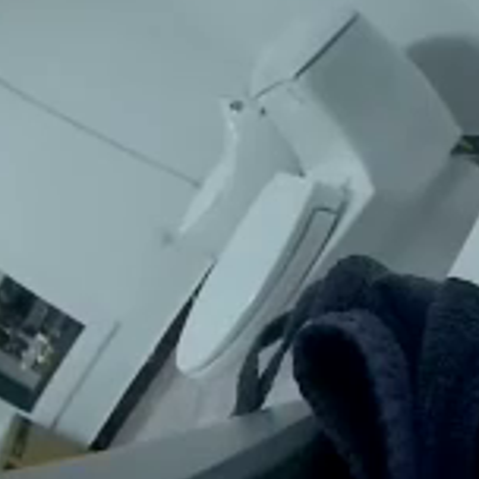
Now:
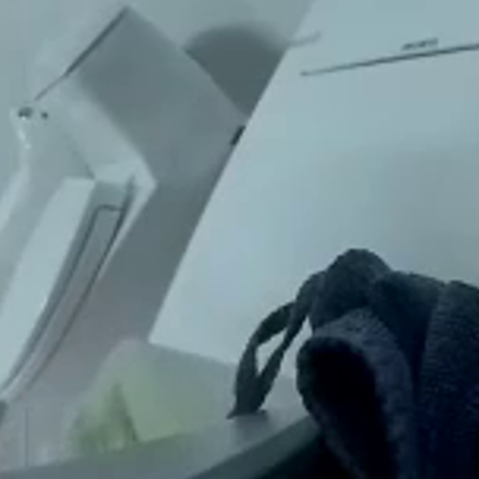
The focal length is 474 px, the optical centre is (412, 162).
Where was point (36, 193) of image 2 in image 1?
[241, 180]
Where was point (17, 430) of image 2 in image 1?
[188, 398]
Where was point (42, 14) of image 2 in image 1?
[260, 15]
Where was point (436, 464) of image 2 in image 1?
on the gripper
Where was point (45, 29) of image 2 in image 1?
[261, 29]
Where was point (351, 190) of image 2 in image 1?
out of view
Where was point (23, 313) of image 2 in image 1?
[228, 299]
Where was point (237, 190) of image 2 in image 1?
out of view
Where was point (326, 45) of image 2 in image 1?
out of view
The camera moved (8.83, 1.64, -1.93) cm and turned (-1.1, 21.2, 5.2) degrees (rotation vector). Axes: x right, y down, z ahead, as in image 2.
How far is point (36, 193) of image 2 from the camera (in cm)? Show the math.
Match in image 1: (241, 180)
Lens distortion: too large to triangulate
Depth by eye ≈ 138.1 cm
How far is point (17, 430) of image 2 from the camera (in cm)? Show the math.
Match in image 1: (188, 398)
Lens distortion: too large to triangulate
Depth by eye ≈ 147.9 cm
